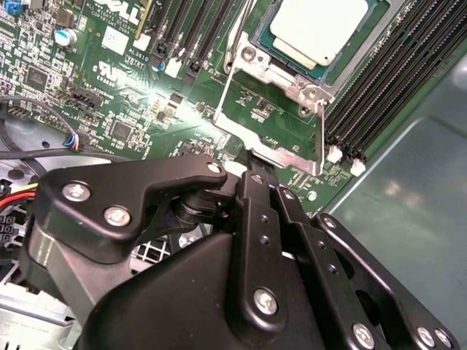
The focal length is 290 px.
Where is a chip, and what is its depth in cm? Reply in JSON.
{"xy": [36, 78], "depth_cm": 17.8}
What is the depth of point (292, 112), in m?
0.191
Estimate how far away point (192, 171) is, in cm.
10.7
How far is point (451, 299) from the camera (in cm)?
12.5
